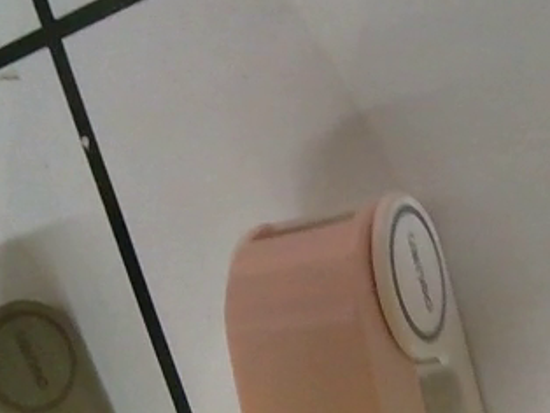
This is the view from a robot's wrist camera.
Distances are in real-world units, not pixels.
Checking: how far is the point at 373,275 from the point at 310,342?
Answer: I get 0.012 m.
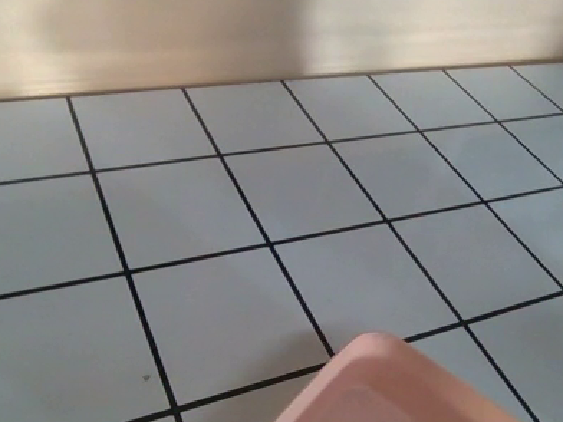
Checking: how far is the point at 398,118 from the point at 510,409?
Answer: I get 0.303 m.
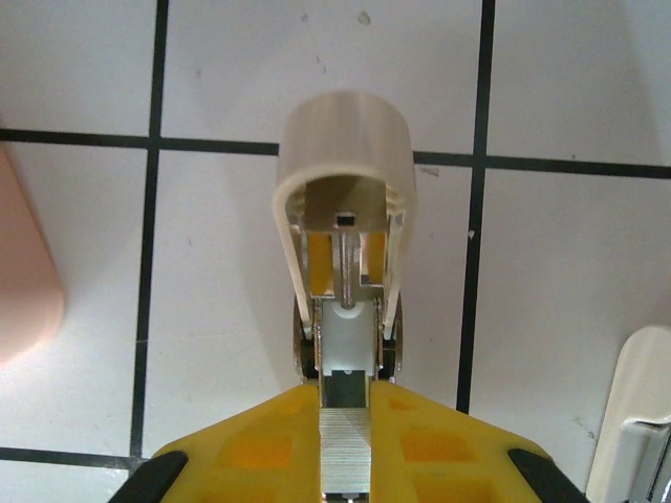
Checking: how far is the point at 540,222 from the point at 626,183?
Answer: I get 0.028 m.
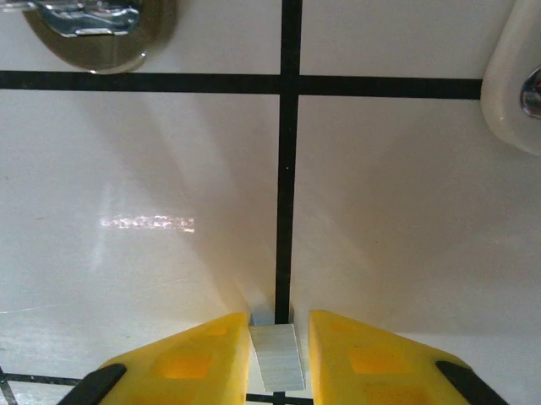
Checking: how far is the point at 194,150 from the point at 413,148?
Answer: I get 0.049 m.
